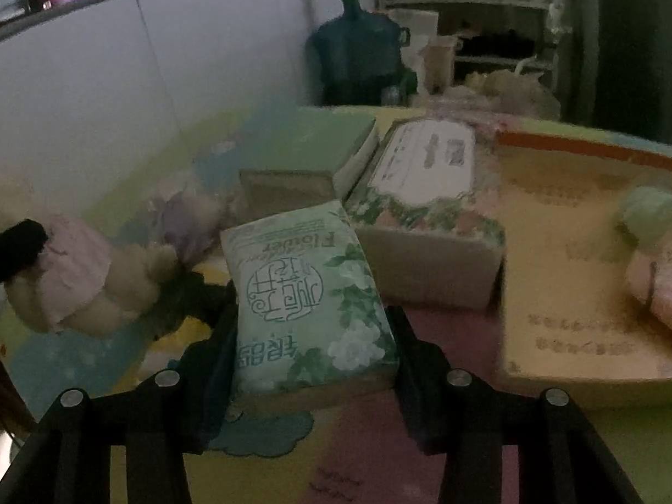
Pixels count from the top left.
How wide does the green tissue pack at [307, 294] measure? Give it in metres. 0.045
